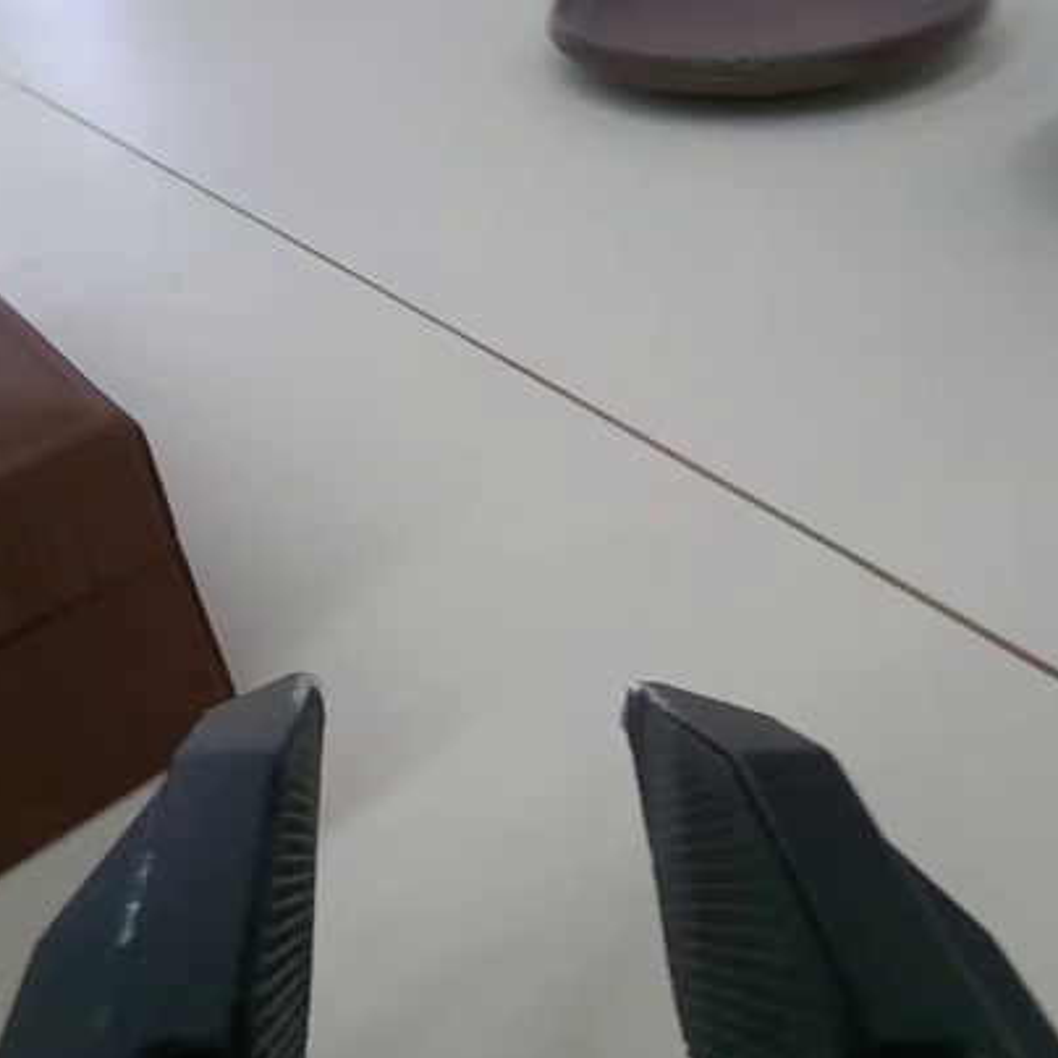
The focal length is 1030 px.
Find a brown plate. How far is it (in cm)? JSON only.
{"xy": [878, 37], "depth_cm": 34.5}
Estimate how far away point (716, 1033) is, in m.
0.076
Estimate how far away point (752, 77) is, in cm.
35.9
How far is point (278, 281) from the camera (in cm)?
33.7
